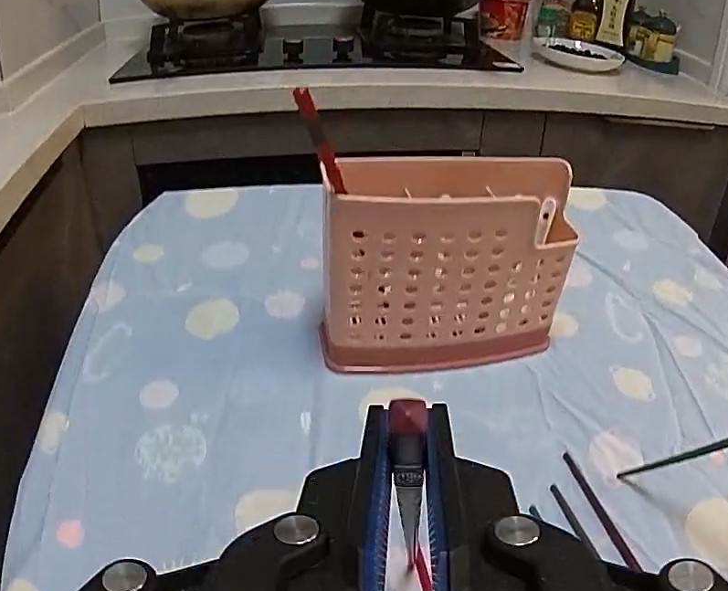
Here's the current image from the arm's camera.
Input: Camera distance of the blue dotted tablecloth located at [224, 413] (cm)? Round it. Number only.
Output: 38
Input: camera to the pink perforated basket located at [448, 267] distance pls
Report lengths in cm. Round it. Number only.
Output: 38
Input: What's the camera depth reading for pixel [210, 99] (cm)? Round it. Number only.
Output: 82
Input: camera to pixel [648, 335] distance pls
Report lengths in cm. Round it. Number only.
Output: 46
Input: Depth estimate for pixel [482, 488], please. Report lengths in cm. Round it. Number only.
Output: 9
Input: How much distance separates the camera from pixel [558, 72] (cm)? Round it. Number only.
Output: 100
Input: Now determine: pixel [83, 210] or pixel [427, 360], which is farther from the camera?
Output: pixel [83, 210]
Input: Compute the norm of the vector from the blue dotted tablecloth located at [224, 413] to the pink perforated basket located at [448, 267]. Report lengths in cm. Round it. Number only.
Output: 19
